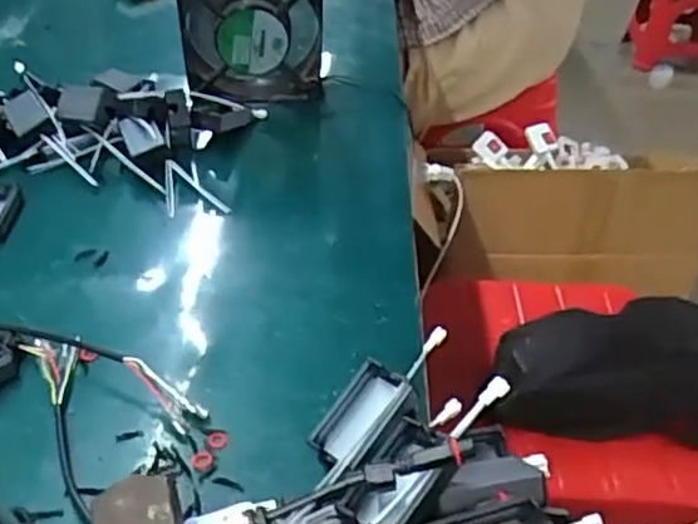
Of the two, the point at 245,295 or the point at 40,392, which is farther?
the point at 245,295

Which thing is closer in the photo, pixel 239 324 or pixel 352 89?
pixel 239 324

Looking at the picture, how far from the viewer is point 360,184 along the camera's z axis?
0.596m

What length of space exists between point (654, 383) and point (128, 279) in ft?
1.503

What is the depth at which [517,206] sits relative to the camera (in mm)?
1009

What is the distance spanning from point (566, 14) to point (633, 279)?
0.453 m

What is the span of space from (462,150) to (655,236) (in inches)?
14.16

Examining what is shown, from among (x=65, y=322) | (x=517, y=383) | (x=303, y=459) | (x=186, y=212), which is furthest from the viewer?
(x=517, y=383)

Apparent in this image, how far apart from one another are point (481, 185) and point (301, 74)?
0.380 meters

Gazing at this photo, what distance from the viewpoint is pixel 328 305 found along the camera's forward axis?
0.454 metres

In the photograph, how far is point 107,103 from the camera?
57.4 centimetres

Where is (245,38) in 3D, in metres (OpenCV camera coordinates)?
(-0.088, -0.191, 0.625)

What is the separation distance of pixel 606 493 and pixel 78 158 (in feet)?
1.703

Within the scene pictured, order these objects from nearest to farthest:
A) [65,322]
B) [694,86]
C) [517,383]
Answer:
[65,322], [517,383], [694,86]

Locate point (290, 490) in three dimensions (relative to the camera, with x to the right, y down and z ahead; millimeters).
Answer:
(-28, 110, 356)

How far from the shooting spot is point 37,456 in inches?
14.54

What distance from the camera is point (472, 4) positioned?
3.756 ft

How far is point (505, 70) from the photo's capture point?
1.234 m

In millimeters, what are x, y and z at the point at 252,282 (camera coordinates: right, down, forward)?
(-62, 13, 474)

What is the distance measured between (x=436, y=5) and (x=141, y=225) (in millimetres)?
769

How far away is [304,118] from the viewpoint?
0.655 meters

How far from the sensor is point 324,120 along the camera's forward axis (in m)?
0.653

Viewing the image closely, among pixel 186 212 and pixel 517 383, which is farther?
pixel 517 383
